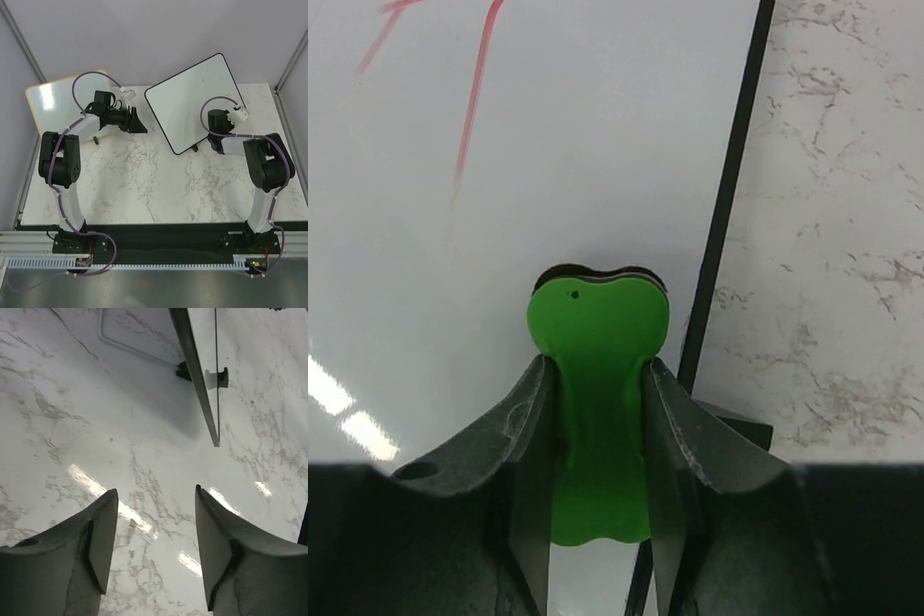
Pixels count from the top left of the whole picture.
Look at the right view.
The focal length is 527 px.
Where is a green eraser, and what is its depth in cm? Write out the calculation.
Pixel: (597, 333)
Endpoints: (598, 272), (598, 538)
Apparent size = 538 - 272 = 266 px
Actual size ~ 7.2 cm
Distance = focal length * actual size / apparent size = 527 * 7.2 / 266 = 14.3 cm
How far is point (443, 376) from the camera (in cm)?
22.0
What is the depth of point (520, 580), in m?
0.073
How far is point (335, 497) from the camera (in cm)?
3.3
